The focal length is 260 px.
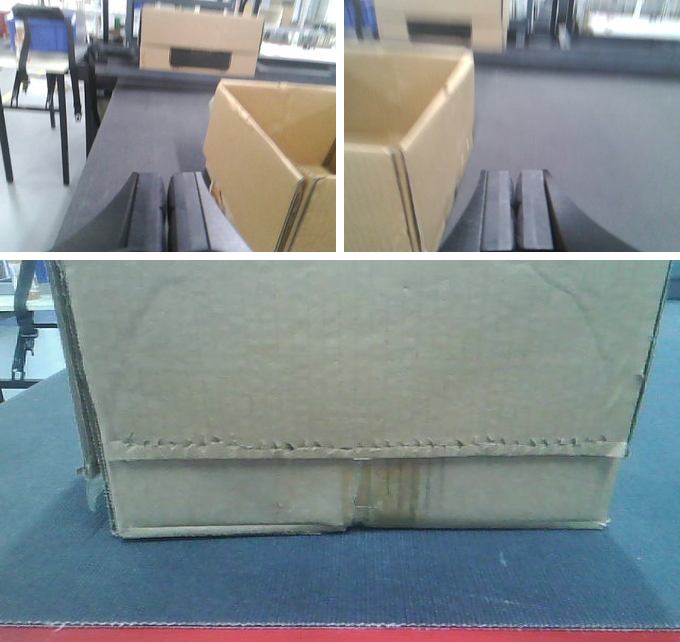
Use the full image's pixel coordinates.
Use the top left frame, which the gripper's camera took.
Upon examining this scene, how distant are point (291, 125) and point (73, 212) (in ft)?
1.55

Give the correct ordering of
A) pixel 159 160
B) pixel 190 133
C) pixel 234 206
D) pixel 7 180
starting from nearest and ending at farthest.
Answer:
pixel 234 206 < pixel 159 160 < pixel 190 133 < pixel 7 180

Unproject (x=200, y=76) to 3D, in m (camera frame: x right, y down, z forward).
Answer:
(0.133, -0.200, 1.069)

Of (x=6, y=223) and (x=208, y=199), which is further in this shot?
(x=6, y=223)

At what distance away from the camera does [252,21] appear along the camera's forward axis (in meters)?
1.05

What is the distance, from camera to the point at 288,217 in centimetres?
28.3

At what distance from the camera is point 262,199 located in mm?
333

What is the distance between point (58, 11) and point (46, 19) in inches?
3.48

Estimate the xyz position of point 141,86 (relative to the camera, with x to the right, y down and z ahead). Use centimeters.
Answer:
(-11.0, -16.6, 110.1)

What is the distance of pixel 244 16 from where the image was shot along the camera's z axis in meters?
1.01

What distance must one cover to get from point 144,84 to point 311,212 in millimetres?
889

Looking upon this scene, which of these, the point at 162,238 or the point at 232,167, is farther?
the point at 232,167

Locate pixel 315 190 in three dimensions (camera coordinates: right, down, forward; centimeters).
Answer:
(14.5, 6.3, 26.8)

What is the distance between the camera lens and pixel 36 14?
4.668 ft

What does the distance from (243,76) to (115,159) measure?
718 mm

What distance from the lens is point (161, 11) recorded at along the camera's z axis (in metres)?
0.95

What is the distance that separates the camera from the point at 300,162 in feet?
2.07

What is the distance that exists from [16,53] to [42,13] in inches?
10.20

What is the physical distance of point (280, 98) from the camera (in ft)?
1.83

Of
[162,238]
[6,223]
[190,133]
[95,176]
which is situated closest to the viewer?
[162,238]

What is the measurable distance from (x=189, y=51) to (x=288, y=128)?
1.876 feet

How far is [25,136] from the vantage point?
7.399ft

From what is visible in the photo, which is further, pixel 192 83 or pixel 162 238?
pixel 192 83
